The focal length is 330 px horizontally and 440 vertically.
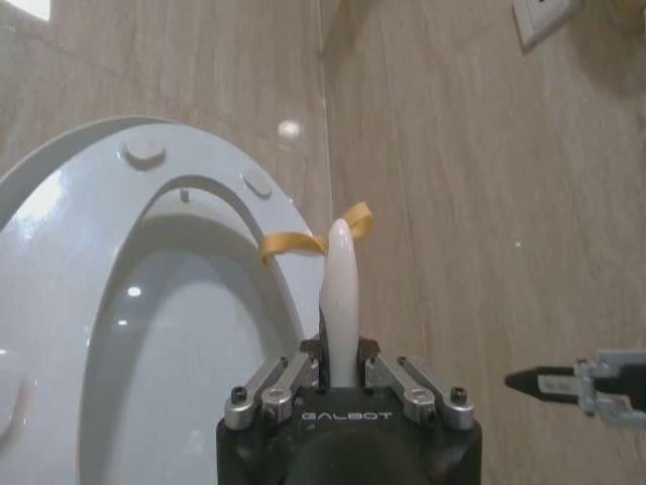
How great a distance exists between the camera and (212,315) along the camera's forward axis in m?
0.381

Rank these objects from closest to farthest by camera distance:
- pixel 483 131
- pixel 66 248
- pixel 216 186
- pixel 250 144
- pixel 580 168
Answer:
pixel 66 248
pixel 216 186
pixel 580 168
pixel 483 131
pixel 250 144

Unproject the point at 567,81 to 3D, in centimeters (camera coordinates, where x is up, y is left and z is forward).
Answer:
(20.1, -38.7, 51.5)

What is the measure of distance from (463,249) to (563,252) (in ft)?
0.530

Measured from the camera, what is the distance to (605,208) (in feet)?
1.508

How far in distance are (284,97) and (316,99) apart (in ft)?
0.420

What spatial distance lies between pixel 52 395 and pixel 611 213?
0.636 metres

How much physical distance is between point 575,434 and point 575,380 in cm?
29.9

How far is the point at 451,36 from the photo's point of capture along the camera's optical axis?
27.55 inches

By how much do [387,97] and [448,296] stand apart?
416 mm

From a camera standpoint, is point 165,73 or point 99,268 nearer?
point 99,268

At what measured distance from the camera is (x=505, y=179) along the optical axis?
1.889 feet

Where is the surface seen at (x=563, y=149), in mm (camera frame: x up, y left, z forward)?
(118, -376, 509)

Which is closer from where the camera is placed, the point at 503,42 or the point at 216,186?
the point at 216,186

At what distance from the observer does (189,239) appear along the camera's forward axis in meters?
0.391

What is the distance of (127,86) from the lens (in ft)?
2.248

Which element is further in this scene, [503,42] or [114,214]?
[503,42]

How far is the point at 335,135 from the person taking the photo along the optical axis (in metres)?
0.978

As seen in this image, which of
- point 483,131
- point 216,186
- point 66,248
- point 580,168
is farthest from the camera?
point 483,131

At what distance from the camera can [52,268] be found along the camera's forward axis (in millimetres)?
239

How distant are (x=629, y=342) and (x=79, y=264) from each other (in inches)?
24.32

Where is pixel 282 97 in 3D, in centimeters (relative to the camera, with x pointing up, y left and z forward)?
(32.1, 12.2, 92.4)

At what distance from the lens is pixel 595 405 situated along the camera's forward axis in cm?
22.9
